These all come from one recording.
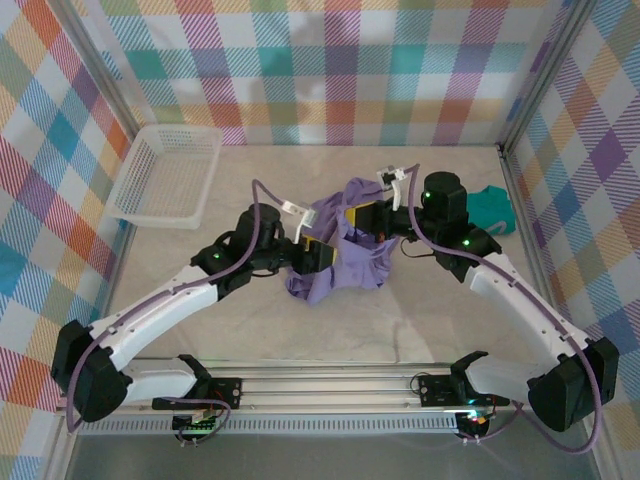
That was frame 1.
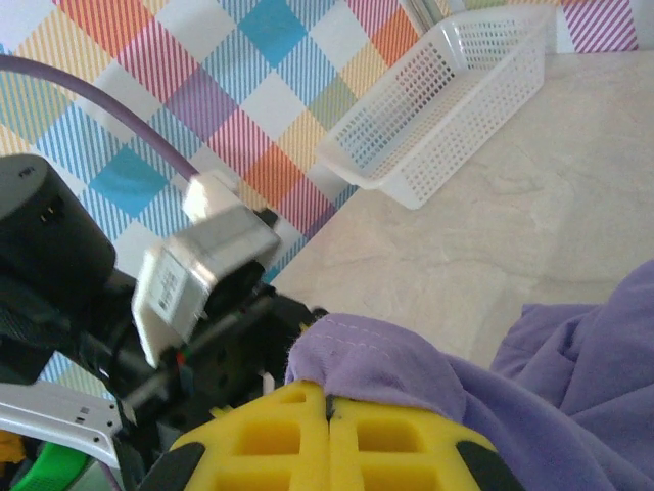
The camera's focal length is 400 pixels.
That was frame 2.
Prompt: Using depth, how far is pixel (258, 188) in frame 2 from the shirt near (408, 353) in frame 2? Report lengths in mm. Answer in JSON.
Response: {"answer_mm": 684}

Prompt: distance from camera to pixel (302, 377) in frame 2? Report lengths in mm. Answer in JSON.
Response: {"answer_mm": 86}

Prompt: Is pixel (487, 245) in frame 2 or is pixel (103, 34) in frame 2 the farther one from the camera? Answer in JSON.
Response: {"answer": "pixel (103, 34) in frame 2"}

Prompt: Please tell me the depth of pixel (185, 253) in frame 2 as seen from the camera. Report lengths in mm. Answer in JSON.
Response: {"answer_mm": 136}

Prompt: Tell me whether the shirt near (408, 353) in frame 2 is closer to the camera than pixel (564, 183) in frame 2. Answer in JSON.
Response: {"answer": true}

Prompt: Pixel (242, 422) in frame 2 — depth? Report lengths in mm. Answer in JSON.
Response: {"answer_mm": 70}

